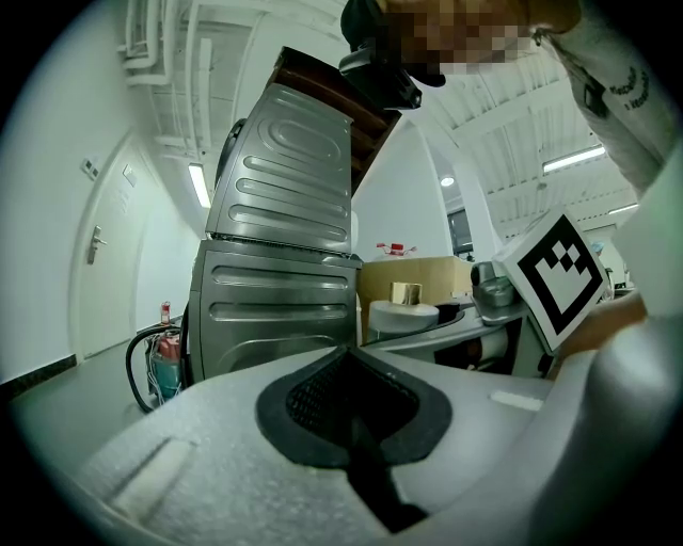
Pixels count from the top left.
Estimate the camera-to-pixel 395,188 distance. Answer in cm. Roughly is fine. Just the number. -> 139
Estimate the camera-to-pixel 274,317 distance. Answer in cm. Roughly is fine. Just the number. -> 41
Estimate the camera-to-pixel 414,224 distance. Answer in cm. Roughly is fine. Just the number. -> 121
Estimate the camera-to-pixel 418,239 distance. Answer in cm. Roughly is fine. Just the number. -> 117
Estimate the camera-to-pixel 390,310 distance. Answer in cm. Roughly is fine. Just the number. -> 13
